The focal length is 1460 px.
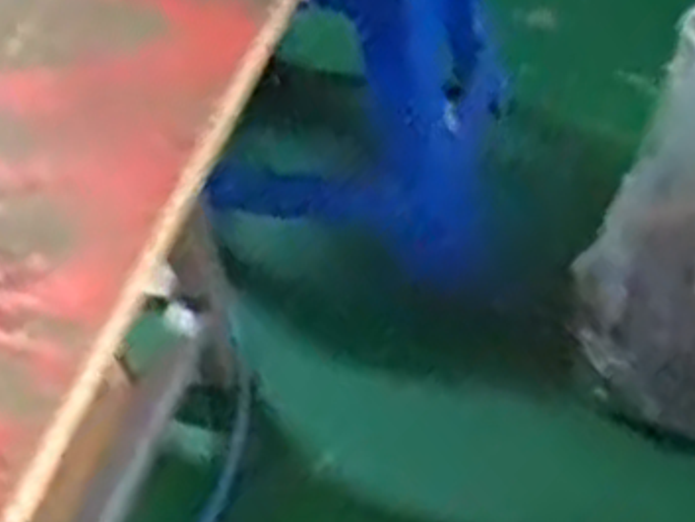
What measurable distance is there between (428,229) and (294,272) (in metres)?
0.245

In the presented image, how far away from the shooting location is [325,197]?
185.4cm

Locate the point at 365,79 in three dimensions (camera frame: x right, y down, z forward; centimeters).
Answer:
(2.1, -21.9, 175.4)

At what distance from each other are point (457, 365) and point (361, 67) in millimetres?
378

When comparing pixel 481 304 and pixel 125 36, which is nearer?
pixel 125 36

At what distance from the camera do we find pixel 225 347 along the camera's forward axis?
159.2cm

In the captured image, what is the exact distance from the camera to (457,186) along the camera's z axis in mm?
1750

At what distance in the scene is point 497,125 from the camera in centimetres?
170.7

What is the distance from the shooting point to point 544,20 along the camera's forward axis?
1756 millimetres

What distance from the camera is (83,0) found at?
919 mm

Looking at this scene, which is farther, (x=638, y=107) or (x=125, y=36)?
(x=638, y=107)

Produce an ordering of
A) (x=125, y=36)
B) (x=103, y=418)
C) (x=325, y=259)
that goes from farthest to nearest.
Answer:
(x=325, y=259), (x=103, y=418), (x=125, y=36)

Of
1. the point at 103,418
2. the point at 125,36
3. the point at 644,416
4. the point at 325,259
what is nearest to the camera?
the point at 125,36

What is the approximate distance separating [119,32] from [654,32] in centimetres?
82.3

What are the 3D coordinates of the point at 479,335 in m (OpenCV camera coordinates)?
(0.159, 0.090, 1.766)

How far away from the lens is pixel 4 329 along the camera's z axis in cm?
75.2

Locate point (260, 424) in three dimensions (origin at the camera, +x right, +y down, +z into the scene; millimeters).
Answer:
(-97, 182, 1631)

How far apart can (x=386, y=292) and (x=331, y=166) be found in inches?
7.01

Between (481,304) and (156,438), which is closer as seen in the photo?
(156,438)

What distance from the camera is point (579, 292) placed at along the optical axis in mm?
1660

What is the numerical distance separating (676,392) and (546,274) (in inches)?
8.19

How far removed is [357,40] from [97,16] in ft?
2.755

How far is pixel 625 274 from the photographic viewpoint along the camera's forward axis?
1.613 meters
